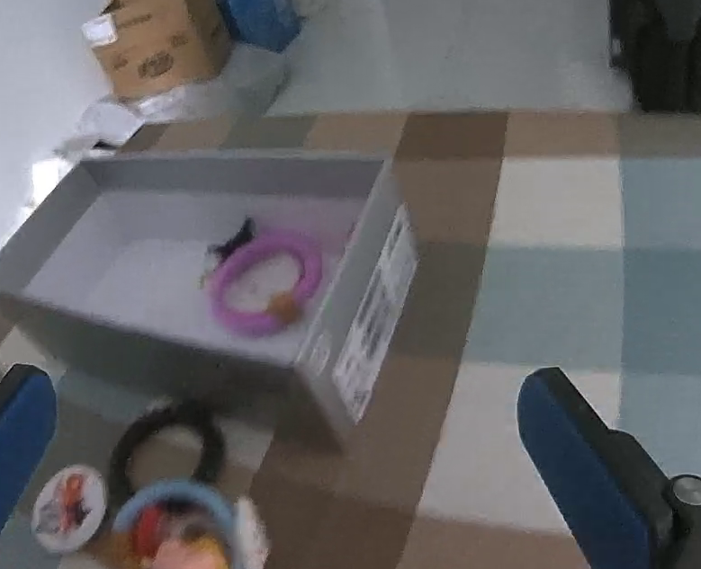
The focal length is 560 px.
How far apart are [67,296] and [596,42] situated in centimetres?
118.8

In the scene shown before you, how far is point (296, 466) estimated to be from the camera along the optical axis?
0.201 m

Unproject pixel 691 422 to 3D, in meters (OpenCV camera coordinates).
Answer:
(0.121, 0.052, 0.167)

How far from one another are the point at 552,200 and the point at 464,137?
0.240 feet

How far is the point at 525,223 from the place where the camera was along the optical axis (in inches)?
9.87

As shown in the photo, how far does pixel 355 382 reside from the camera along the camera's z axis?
0.198 m

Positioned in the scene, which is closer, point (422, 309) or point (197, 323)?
point (422, 309)

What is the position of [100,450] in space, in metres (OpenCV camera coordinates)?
(-0.109, 0.078, 0.223)

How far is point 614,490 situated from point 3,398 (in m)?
0.102

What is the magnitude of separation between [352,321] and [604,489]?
12.1 cm

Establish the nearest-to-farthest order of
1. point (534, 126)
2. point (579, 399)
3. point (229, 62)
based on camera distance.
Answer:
point (579, 399) → point (534, 126) → point (229, 62)

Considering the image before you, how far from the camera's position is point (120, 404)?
0.783 ft

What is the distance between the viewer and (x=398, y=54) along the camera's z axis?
4.033 ft

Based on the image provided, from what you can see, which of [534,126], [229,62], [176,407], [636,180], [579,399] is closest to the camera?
[579,399]

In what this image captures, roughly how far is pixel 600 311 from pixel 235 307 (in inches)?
6.32

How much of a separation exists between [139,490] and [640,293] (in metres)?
0.218

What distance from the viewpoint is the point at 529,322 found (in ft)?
0.708

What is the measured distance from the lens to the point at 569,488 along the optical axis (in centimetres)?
8.7

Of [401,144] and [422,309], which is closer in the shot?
[422,309]

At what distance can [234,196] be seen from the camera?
10.13 inches

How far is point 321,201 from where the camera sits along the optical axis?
9.45 inches

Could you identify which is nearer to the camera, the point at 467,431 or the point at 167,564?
the point at 167,564

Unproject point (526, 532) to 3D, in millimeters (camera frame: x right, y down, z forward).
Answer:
(59, 82, 163)
